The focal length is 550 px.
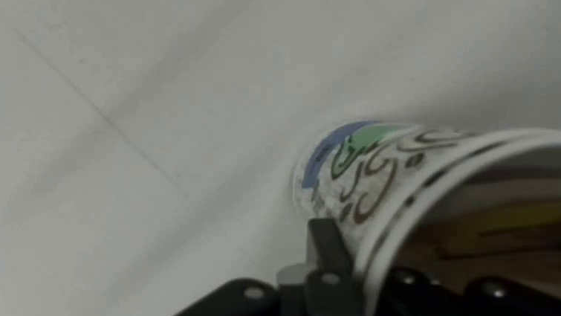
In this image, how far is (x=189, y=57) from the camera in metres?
0.223

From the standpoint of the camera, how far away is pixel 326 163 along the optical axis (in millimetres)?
208

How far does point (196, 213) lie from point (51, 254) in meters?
0.065

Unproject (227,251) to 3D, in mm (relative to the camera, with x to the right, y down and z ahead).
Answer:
(-25, 44, 253)

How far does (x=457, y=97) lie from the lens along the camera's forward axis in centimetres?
26.6

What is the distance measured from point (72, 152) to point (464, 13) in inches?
7.17

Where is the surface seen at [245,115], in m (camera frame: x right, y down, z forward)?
(-0.015, -0.018, 0.237)

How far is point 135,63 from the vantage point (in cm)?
21.7

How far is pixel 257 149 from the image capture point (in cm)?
24.3

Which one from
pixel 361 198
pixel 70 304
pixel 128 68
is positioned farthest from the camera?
pixel 70 304

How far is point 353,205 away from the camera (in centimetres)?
16.3

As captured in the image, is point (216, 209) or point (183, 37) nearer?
point (183, 37)

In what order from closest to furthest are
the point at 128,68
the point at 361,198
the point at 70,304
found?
the point at 361,198 < the point at 128,68 < the point at 70,304

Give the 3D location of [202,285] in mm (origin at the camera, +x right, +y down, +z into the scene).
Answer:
(-37, 61, 255)

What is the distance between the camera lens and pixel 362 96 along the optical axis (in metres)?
0.251

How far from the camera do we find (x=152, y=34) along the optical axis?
0.216 metres

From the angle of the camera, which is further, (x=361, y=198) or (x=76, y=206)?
(x=76, y=206)

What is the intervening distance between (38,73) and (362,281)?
0.490 feet

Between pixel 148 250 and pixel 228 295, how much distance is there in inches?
5.29

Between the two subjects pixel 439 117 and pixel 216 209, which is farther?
pixel 439 117

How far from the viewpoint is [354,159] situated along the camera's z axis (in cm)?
18.5

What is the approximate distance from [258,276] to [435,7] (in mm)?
147

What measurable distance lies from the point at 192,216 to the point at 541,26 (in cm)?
18.5
